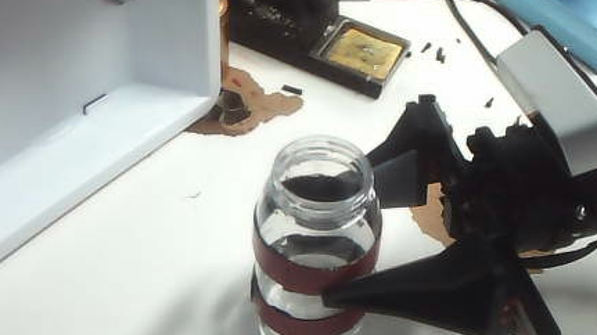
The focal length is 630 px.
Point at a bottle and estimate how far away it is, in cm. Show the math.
Location: (319, 219)
Endpoints: (254, 247), (377, 254)
Span in pixels = sqrt((377 - 254)**2 + (254 - 247)**2) = 123 px
Actual span ~ 5.7 cm
Distance = focal length * actual span / span in pixels = 630 * 5.7 / 123 = 29.2 cm
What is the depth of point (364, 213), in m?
0.279
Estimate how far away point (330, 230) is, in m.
0.272
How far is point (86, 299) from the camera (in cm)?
36.1
